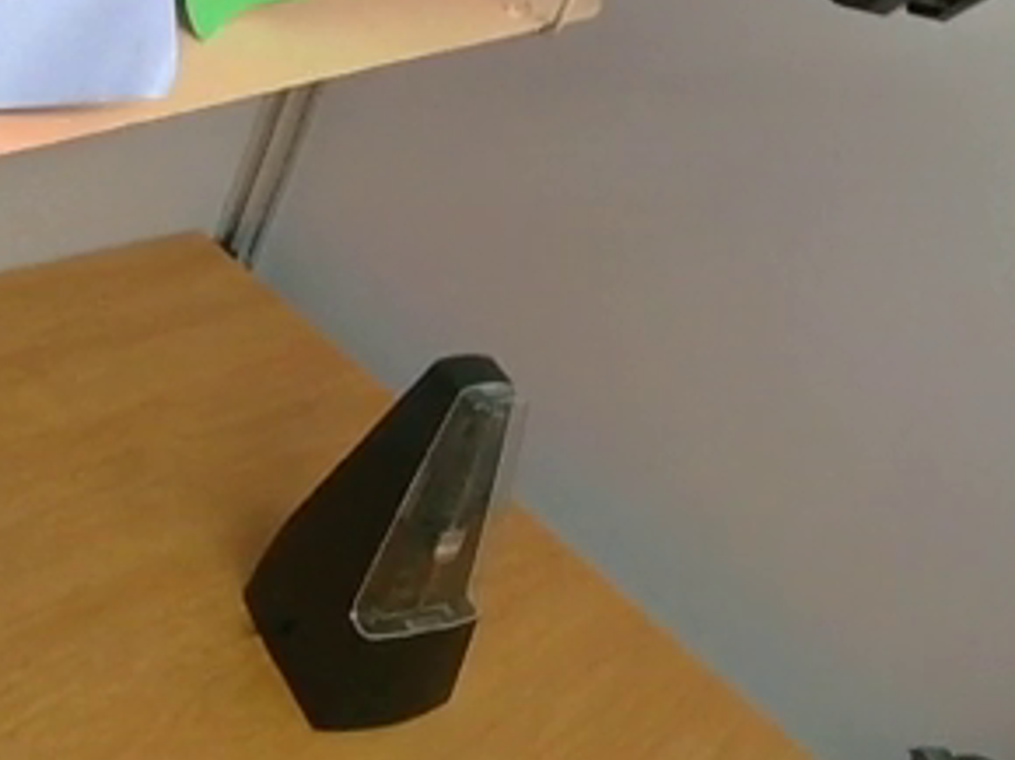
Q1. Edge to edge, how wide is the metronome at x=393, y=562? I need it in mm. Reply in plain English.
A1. About 107mm across.

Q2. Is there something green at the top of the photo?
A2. Yes, on the shelf.

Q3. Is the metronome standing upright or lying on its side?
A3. Standing upright

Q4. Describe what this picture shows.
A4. A black metronome with a clear front cover stands on a wooden desk beside a plain grey wall, with part of a shelf holding papers above.

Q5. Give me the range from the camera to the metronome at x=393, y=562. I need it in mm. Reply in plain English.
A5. Somewhere near 682mm.

